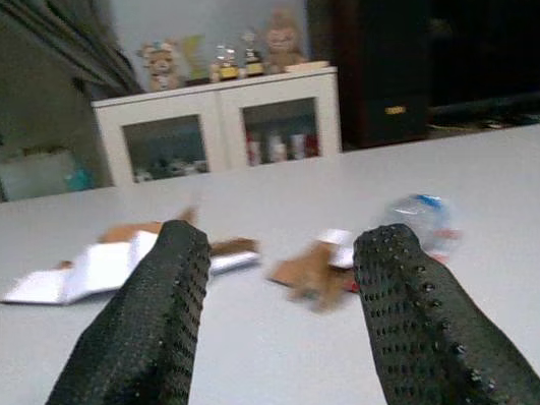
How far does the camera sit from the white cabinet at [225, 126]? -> It's roughly 48.1 inches from the lens.
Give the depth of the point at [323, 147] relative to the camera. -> Its depth is about 50.0 inches.
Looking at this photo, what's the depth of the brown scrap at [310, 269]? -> Looks like 15.5 inches.
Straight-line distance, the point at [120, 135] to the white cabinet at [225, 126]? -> 12.1 inches
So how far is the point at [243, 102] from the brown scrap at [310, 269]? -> Approximately 35.3 inches.
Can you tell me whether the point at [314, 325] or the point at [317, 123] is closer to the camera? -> Going with the point at [314, 325].
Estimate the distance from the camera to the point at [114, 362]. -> 2.2 inches or so.
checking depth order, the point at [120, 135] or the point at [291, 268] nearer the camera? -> The point at [291, 268] is closer.
